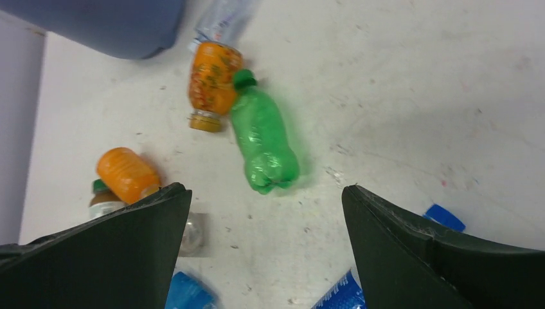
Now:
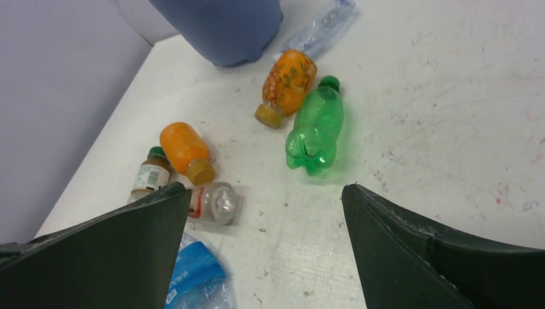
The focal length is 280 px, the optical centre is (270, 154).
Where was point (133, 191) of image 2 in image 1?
hidden
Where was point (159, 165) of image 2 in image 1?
[109, 200]
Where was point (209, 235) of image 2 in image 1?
[186, 259]
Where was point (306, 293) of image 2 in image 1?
[290, 301]
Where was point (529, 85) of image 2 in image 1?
[461, 46]
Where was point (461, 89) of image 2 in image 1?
[396, 57]
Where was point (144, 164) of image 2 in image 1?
[92, 204]
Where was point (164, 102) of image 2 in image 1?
[87, 114]
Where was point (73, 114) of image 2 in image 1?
out of view
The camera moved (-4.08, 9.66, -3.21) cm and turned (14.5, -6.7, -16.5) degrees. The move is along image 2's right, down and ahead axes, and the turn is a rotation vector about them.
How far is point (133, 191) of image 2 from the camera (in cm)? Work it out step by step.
Same point in image 1: hidden, so can't triangulate
Depth: about 45.1 cm
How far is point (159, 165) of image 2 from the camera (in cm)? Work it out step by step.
Same point in image 1: (109, 200)
Lens distortion: small
With the camera's turn undone = (109, 200) rotated by (-14.5, 6.7, 16.5) degrees = (126, 227)
Disparity in y = 227 - 165 = 62 px
Pixels from centre = 227 - 154 = 73 px
Depth = (focal length * move down - pixels from centre * move ahead) / disparity = (280 * 9.66 - 73 * (-3.21)) / 62 = (2704.8 - (-234.33)) / 62 = 2939.13 / 62 = 47.4 cm
